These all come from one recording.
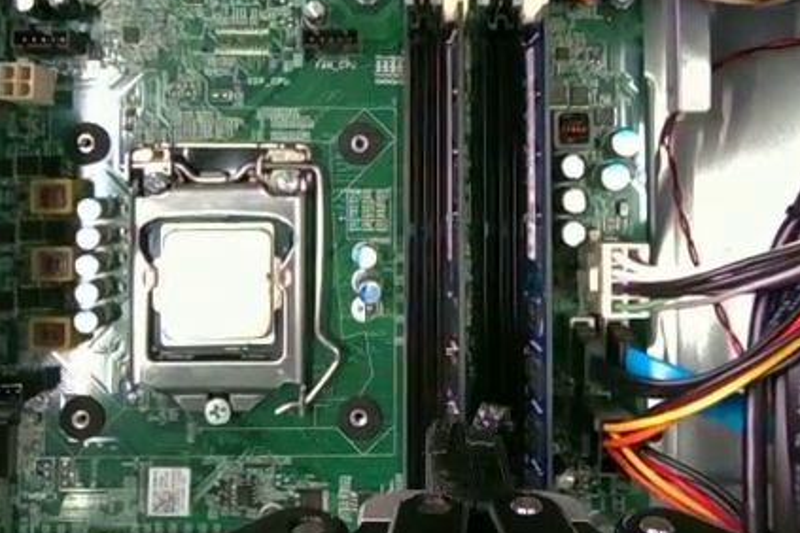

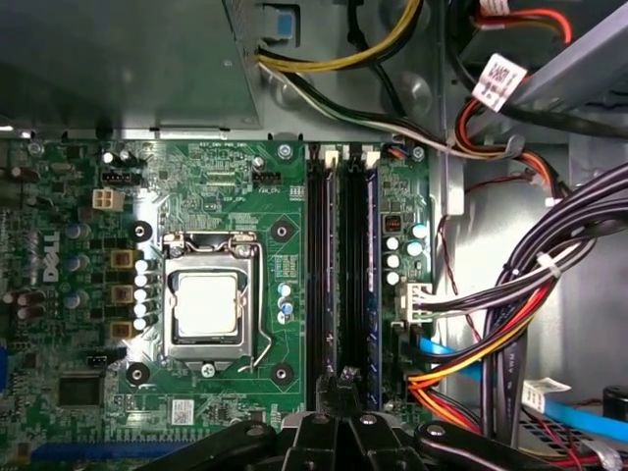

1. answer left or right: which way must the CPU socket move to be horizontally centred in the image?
right
